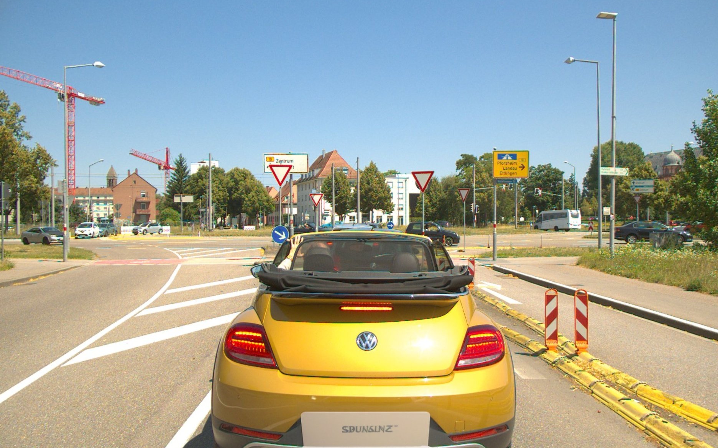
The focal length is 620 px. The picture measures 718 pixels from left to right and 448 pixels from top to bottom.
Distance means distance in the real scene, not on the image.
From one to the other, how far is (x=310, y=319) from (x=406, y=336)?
0.54 m

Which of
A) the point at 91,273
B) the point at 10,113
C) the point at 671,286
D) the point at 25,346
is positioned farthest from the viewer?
the point at 10,113

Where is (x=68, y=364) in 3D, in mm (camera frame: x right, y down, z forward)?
(-3204, 1483, 6888)

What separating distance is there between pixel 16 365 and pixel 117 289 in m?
8.83

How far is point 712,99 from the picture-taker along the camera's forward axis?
2361cm

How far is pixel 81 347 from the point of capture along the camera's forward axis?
790 centimetres

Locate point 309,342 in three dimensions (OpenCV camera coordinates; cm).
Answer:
(-26, 60, 331)

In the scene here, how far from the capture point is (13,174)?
3607cm

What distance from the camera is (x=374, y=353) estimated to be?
10.4ft

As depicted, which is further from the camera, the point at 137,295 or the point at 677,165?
the point at 677,165

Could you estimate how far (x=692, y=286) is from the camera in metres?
13.1

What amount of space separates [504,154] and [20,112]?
2834cm

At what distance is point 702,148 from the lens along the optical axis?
24018 millimetres

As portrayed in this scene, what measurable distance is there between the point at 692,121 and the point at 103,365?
24040mm

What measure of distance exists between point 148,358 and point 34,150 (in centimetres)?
3439

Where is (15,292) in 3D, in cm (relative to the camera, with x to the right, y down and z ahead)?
(-863, 164, 1569)

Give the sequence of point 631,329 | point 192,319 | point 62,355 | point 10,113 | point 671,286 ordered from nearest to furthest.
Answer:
1. point 62,355
2. point 631,329
3. point 192,319
4. point 671,286
5. point 10,113

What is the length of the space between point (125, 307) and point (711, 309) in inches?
411

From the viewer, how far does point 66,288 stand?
641 inches

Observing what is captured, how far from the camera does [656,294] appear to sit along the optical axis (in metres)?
12.4

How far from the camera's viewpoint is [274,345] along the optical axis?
10.9 feet

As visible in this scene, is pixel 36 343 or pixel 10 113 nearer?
pixel 36 343

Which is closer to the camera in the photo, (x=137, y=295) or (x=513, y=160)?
(x=137, y=295)
